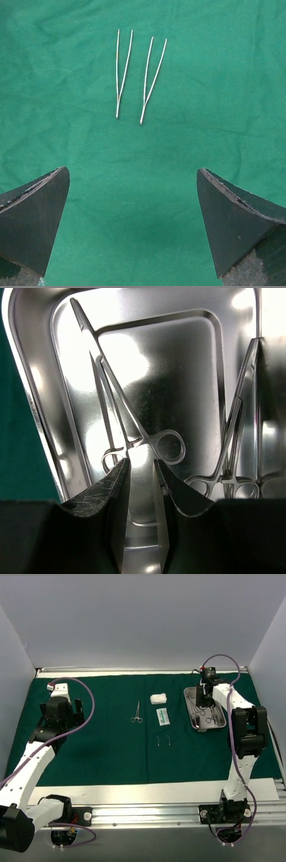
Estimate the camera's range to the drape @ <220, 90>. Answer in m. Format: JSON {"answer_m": 0.335}
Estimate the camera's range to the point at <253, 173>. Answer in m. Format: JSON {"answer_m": 0.317}
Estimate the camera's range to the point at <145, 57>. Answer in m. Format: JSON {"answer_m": 0.348}
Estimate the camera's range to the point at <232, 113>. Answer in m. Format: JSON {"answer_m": 0.330}
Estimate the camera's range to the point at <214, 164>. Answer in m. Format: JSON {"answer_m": 0.321}
